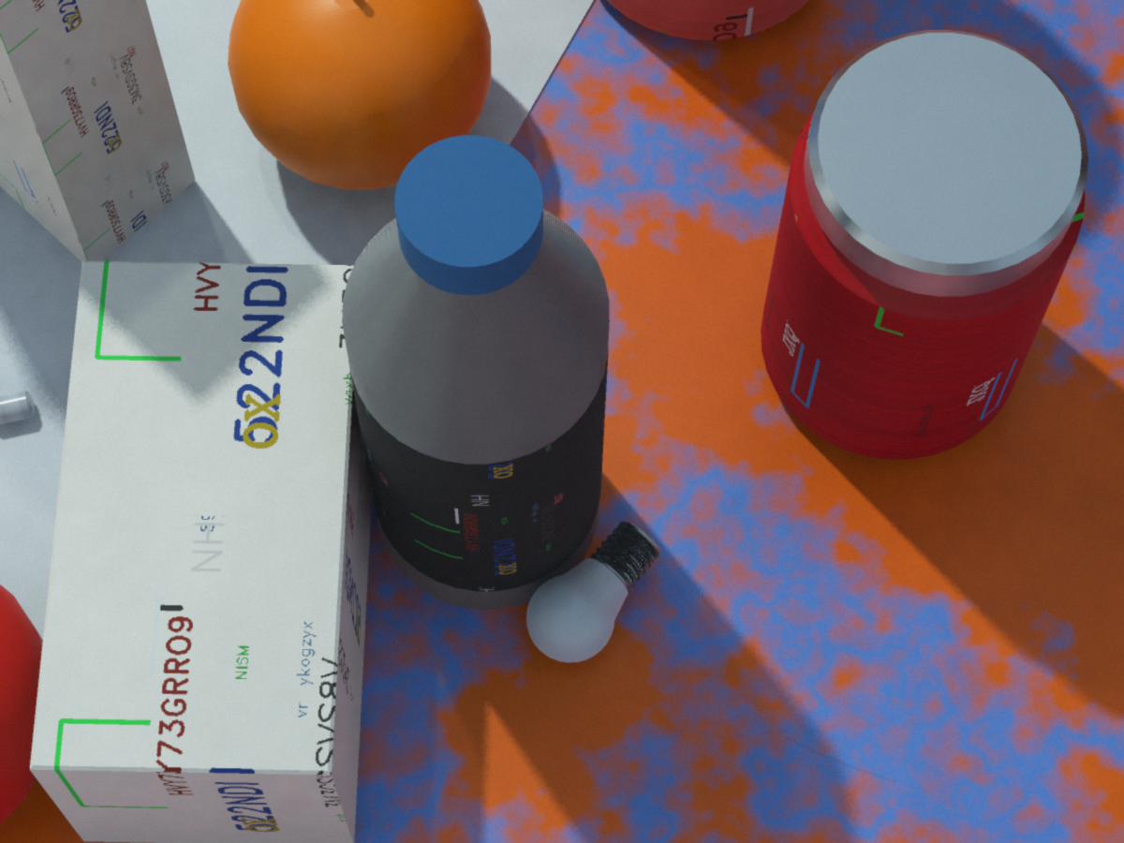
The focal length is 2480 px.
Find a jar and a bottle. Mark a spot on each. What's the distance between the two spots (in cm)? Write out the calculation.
Jar: pixel (921, 242), depth: about 56.3 cm
Bottle: pixel (480, 377), depth: about 52.6 cm
Difference in the image plane: about 10.4 cm
Depth difference = 56.3 - 52.6 = 3.7 cm
Distance = sqrt(difference in the image plane^2 + depth difference^2) = sqrt(10.4^2 + 3.7^2) = 11.0 cm
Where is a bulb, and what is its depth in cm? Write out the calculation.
Pixel: (589, 596)
Edges: (540, 648), (650, 537)
Size in pixels = sqrt((650 - 540)^2 + (648 - 537)^2) = 156 px
Actual size: about 4.1 cm
Distance = focal length * actual size / size in pixels = 2480 * 4.1 / 156 = 65.2 cm
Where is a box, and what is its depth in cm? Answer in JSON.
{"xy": [207, 560], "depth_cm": 57.5}
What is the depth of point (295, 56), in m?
0.641
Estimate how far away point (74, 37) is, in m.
0.595
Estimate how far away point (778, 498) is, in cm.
65.9
